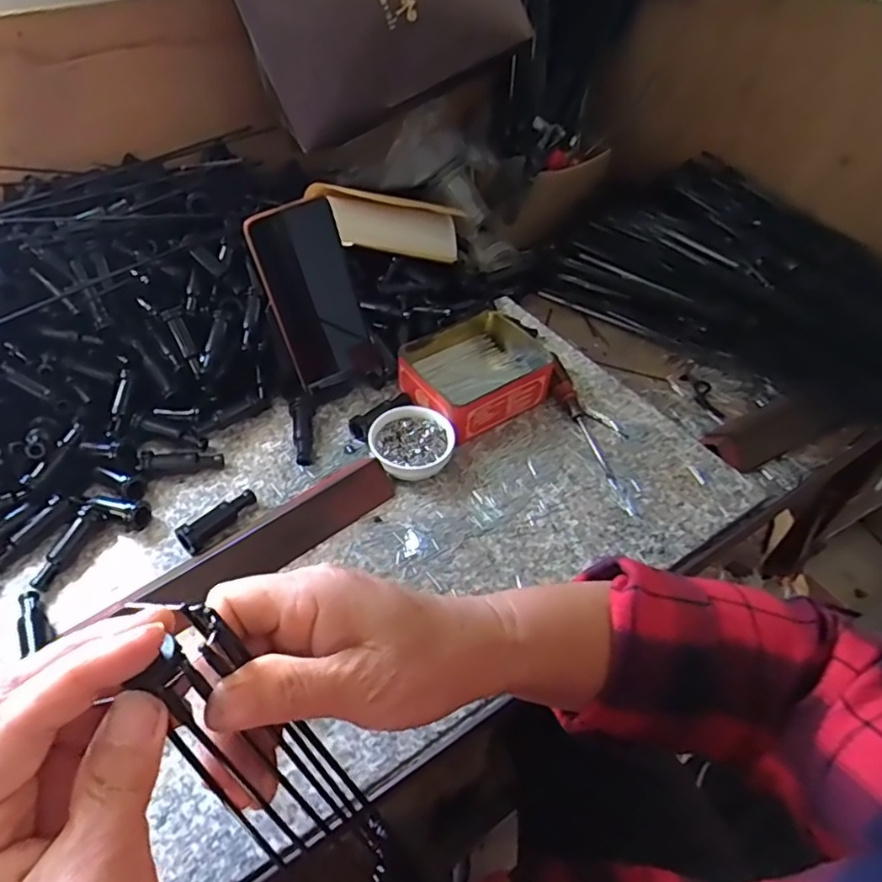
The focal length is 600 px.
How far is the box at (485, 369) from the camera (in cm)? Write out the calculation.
Edge pixels: (415, 404), (539, 340)
Real span ≈ 13.4 cm
Apparent span = sqrt((539 - 415)^2 + (404 - 340)^2) = 140 px
Depth = focal length * real span / apparent span = 600 * 13.4 / 140 = 57.4 cm
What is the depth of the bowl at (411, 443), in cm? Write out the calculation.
Edge pixels: (367, 443), (455, 443)
Real span ≈ 7.7 cm
Apparent span = 455 - 367 = 88 px
Depth = focal length * real span / apparent span = 600 * 7.7 / 88 = 52.5 cm
